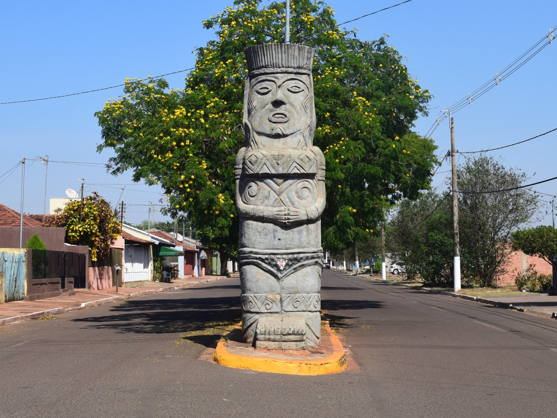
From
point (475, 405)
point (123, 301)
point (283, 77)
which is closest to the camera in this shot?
point (475, 405)

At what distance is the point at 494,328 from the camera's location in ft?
48.2

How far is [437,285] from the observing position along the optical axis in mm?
37861

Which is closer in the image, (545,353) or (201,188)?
(545,353)

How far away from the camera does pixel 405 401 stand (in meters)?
6.94

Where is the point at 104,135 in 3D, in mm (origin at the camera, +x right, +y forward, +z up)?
(-6655, 23869, 2809)

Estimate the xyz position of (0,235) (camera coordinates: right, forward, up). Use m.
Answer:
(-13.57, 30.60, -1.30)

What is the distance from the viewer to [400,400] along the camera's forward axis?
699cm

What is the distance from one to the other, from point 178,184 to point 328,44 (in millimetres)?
5811

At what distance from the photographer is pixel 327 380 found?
8054 millimetres

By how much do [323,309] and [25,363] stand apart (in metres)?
11.5

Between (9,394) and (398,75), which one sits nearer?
(9,394)

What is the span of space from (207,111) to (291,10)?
4564 millimetres

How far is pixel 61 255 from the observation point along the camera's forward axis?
2853cm

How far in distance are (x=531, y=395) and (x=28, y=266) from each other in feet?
68.7

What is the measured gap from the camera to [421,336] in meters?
12.8

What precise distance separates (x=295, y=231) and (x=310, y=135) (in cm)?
165

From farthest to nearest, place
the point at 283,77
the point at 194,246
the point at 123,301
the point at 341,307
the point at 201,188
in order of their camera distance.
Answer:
the point at 194,246, the point at 123,301, the point at 341,307, the point at 201,188, the point at 283,77

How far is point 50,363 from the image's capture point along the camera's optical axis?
29.9 feet

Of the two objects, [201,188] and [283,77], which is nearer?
[283,77]

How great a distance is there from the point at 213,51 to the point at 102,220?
1927 centimetres

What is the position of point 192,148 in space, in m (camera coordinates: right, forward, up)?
(-1.91, 13.83, 1.34)

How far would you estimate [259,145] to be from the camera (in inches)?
403
